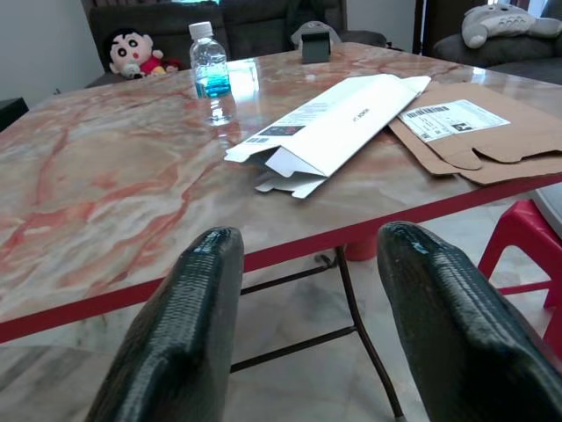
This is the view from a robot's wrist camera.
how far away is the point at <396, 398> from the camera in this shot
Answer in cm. Estimated at 81.5 cm.
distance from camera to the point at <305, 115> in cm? Depth: 42.2 cm.
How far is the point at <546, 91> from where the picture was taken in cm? 49.5 cm, roughly.
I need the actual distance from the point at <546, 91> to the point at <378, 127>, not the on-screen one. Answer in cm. Around 28.6 cm.
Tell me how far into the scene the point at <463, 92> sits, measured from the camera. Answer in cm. Roughly 49.0 cm from the viewpoint.
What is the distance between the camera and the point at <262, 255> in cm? 27.5 cm.
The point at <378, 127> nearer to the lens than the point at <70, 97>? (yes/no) yes
